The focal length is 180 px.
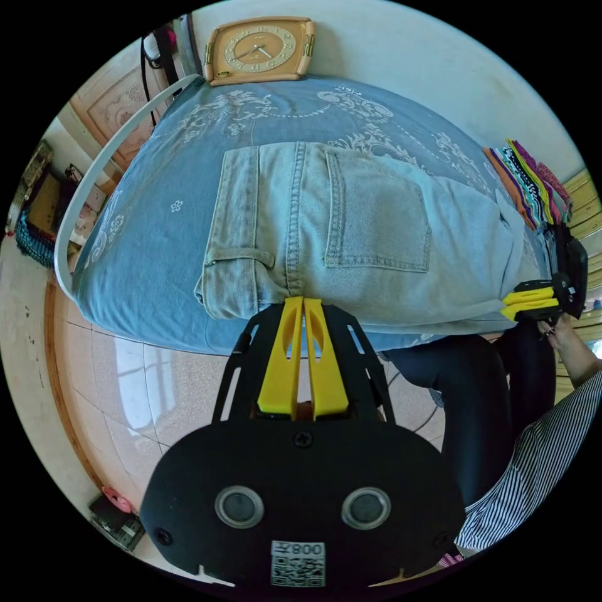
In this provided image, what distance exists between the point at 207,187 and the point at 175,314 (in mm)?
194

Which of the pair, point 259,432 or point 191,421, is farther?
point 191,421

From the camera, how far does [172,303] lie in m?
0.193

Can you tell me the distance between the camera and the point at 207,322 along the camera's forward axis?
0.199m

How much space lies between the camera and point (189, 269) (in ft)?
0.644

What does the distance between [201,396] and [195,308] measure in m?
0.736

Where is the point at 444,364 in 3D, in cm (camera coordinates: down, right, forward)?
(10.2, 25.1, 24.4)

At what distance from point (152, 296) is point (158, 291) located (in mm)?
13

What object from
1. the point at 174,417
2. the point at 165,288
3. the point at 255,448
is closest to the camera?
the point at 255,448

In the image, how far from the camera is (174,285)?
0.634 feet

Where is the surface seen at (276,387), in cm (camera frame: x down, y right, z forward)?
(3.3, -1.1, 6.8)

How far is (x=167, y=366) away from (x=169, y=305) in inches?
29.80

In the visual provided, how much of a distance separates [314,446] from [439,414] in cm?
127.0

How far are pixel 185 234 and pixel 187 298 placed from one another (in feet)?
0.298

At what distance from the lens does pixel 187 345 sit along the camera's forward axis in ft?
0.708

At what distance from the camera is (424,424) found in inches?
29.42

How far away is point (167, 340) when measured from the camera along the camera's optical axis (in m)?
0.208

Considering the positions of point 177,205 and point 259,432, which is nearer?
point 259,432

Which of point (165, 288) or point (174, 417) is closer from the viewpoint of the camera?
point (165, 288)

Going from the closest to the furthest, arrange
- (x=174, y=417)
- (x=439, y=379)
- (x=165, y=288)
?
(x=165, y=288)
(x=439, y=379)
(x=174, y=417)

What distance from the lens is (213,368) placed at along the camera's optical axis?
2.309 ft

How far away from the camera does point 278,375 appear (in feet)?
0.237

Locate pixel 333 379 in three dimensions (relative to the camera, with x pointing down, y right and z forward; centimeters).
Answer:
(3.1, 1.3, 7.1)
